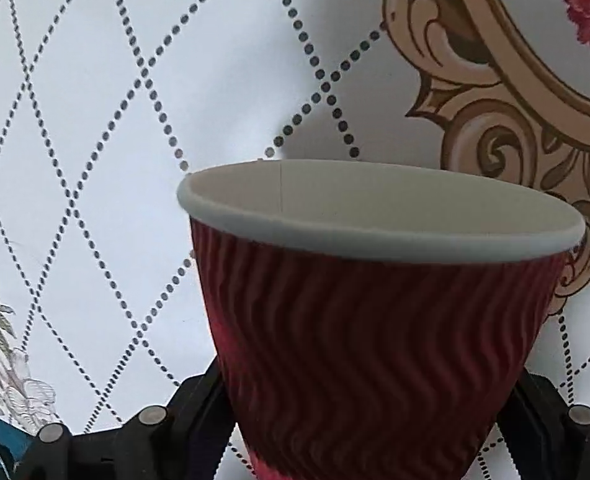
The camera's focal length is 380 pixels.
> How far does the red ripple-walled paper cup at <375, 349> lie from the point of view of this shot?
about 5.8 centimetres
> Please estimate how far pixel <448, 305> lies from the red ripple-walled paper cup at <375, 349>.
about 1.4 centimetres
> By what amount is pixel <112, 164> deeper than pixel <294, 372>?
about 10.5 centimetres
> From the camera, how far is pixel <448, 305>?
about 5.3 centimetres
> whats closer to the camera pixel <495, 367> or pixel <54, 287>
pixel <495, 367>
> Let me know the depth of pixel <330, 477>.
about 7.5 centimetres
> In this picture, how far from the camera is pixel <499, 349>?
about 6.0 centimetres
